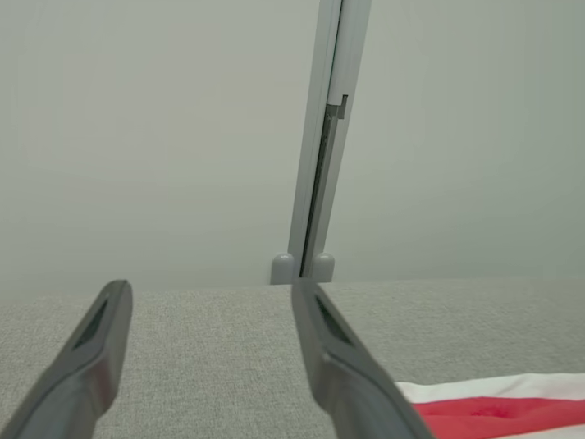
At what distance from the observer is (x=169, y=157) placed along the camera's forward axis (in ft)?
1.965

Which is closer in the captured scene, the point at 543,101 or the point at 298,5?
the point at 298,5

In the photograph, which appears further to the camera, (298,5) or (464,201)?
(464,201)

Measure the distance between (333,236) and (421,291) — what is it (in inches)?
12.95

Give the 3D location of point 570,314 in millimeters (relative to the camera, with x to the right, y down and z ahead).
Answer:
(247, 86, 393)

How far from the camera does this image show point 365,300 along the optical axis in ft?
1.240

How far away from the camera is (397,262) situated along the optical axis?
79.3 cm

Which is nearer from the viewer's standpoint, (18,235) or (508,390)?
(508,390)

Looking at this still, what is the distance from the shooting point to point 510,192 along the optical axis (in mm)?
793

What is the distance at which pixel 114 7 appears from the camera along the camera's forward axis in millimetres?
510

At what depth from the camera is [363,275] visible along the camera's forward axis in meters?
0.784

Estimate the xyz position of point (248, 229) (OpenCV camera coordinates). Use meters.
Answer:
(-0.075, 0.017, 0.682)

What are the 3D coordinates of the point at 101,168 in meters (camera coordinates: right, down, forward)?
(-0.282, -0.077, 0.574)

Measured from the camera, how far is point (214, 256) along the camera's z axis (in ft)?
2.240

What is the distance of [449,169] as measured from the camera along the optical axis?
740mm

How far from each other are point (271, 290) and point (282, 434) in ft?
0.581

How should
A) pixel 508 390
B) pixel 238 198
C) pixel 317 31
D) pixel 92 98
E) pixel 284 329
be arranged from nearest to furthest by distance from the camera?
pixel 508 390 → pixel 284 329 → pixel 92 98 → pixel 317 31 → pixel 238 198

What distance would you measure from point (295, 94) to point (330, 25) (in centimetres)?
10.0

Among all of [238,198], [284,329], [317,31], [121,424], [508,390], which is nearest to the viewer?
[121,424]

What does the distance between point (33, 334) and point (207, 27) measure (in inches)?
17.80

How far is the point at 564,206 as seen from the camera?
83.5cm

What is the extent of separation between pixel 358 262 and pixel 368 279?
0.151 feet

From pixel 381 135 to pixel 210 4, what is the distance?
321mm
